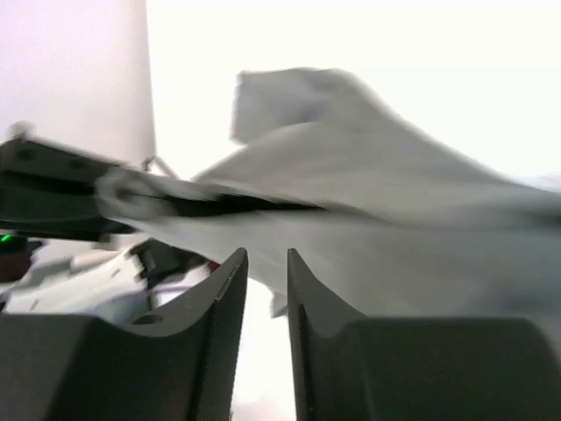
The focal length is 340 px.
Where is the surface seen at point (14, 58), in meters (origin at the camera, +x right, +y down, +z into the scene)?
(-0.479, -0.283, 0.611)

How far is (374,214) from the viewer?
0.253 metres

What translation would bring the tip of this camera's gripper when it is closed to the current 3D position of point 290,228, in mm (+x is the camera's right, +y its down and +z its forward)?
(13, -7, 100)

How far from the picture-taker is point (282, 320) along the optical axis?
55.2 centimetres

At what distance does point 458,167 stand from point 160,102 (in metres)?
0.627

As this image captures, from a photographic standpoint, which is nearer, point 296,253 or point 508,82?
point 296,253

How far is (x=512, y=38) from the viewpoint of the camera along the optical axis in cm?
22.6

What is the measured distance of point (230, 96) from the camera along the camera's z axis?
1.651 ft

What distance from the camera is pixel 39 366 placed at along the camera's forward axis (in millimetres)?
30

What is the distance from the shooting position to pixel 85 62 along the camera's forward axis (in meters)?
0.677

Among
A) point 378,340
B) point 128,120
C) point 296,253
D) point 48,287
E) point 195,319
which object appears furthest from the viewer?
point 128,120

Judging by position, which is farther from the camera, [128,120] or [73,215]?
[128,120]

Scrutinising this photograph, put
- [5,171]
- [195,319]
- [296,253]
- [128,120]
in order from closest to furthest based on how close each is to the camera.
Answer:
1. [195,319]
2. [296,253]
3. [5,171]
4. [128,120]

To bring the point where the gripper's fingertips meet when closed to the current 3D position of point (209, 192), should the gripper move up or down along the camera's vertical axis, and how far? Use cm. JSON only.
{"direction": "up", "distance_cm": 3.4}

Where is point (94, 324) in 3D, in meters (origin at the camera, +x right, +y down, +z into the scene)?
(-0.018, 0.011, 0.033)

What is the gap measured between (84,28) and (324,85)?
0.559m

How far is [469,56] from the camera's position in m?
0.249

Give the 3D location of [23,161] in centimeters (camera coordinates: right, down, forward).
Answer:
(-18.0, -3.8, 23.6)

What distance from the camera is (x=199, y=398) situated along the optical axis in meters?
0.065

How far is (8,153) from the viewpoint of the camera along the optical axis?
0.234m

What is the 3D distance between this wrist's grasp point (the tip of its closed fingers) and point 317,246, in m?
0.108

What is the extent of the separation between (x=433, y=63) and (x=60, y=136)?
0.744 meters

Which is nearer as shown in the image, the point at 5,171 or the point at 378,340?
the point at 378,340

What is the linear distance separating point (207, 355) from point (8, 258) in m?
0.367

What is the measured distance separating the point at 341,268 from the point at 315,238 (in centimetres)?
3.0

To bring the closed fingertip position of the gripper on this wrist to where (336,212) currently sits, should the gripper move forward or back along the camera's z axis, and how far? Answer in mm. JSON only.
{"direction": "forward", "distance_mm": 110}

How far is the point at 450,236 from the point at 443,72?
0.423ft
